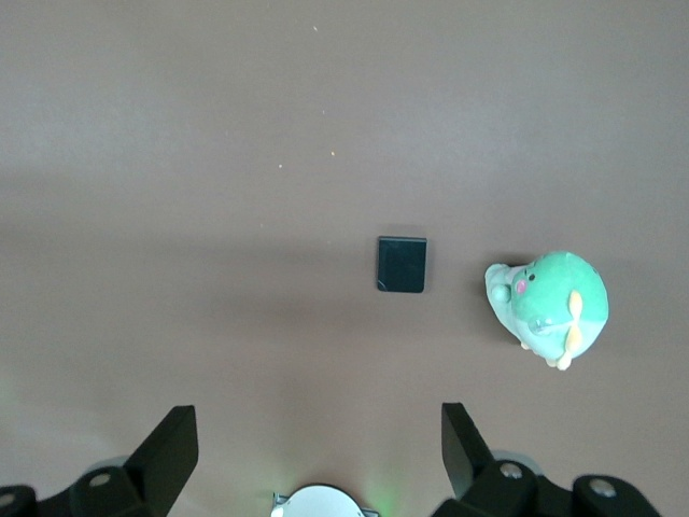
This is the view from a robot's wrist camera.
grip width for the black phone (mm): 72
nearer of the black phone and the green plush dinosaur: green plush dinosaur
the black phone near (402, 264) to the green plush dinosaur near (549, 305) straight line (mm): 228
